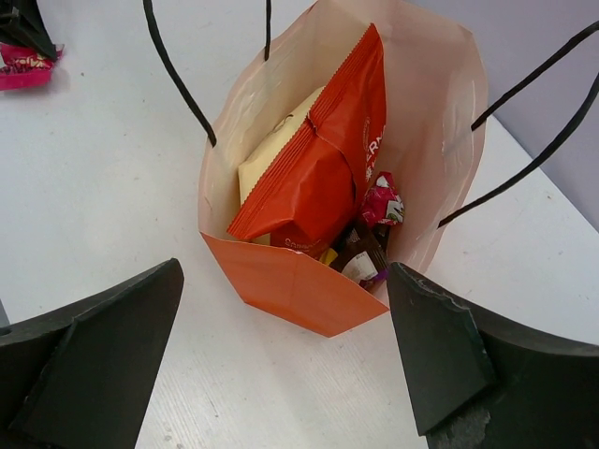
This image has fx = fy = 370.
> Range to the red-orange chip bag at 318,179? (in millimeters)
245
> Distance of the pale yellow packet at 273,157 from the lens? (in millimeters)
251
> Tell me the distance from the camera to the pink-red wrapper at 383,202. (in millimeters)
347
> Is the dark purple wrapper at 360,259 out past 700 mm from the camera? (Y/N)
N.
